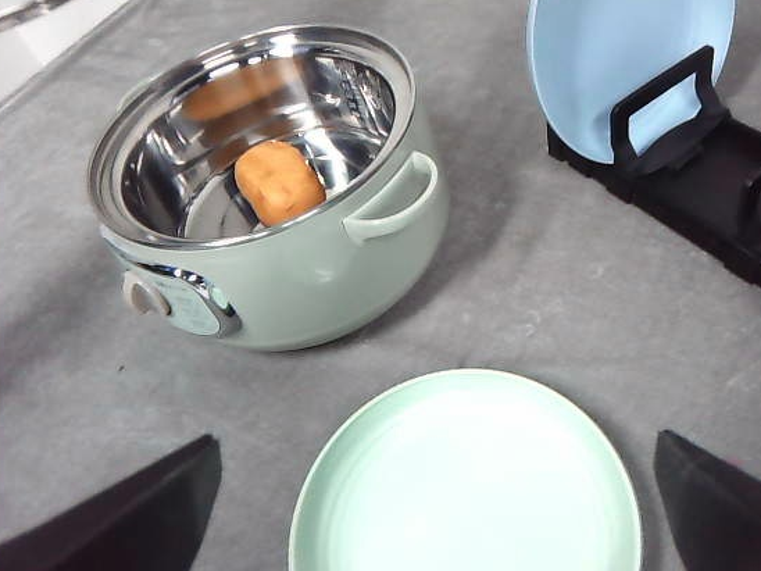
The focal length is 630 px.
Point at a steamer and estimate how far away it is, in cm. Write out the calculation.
Pixel: (338, 285)
Edge pixels: (108, 244), (432, 144)
Size in the image = √((432 − 108)² + (244 − 144)²) = 339 px
Actual size ≈ 22.5 cm
Distance = focal length × actual size / size in the image = 630 × 22.5 / 339 = 41.8 cm
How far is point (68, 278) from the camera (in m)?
0.585
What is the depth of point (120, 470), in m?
0.451
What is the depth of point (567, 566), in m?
0.351
